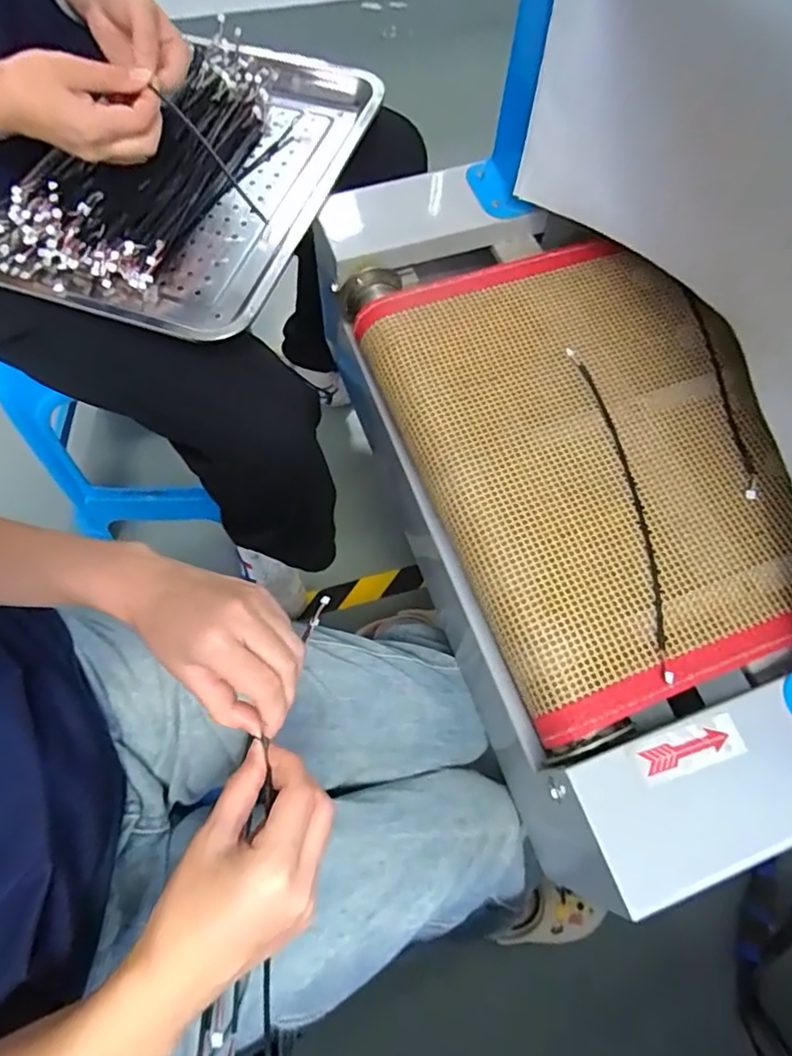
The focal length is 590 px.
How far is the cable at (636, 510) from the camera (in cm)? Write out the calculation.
Endpoints: (575, 351), (672, 683)
Physical span ≈ 26.5 cm
Span in the image = √((672 − 575)² + (683 − 351)²) = 346 px
Depth = focal length × physical span / span in the image = 590 × 26.5 / 346 = 45.2 cm
